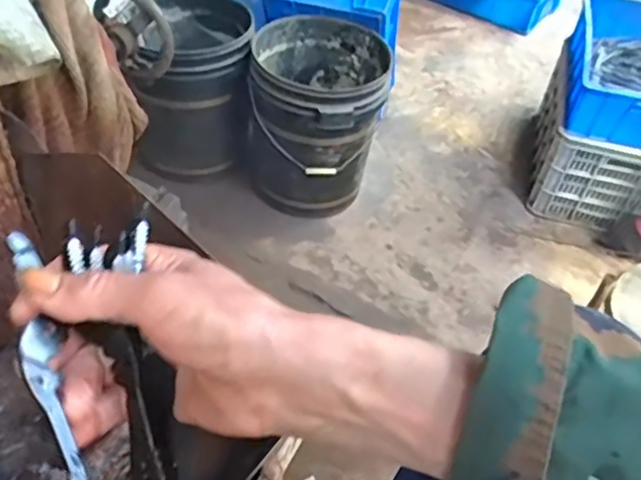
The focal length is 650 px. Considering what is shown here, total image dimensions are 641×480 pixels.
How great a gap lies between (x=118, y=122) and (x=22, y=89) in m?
0.131

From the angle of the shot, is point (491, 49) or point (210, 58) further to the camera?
point (491, 49)

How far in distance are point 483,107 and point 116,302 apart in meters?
2.397

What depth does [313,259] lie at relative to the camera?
69.65 inches

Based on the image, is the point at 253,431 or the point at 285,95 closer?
the point at 253,431

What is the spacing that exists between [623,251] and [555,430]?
6.088ft

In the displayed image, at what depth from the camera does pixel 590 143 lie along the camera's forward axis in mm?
1824

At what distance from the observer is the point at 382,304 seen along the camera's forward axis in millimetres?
1685

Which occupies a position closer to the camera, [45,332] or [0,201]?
[45,332]

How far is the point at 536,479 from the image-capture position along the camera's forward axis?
260 millimetres

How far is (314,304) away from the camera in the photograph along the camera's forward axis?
5.539ft

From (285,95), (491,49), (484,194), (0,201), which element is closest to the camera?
(0,201)

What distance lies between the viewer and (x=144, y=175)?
1945mm

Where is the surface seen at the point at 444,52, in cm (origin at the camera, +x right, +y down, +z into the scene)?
(49.6, -76.0, 272.5)

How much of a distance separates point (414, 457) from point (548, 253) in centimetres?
171.0

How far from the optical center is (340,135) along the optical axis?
66.05 inches

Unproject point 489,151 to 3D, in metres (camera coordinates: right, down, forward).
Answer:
(0.567, -0.297, 2.268)

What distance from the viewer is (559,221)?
201.0 centimetres

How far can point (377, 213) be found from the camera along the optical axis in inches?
78.34

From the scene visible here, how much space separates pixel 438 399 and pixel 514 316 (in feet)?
0.161

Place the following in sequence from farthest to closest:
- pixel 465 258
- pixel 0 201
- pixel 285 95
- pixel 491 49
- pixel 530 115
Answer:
pixel 491 49
pixel 530 115
pixel 465 258
pixel 285 95
pixel 0 201

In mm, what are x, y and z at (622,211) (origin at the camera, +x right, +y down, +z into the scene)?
(865, -81, 1958)

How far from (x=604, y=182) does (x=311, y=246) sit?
842mm
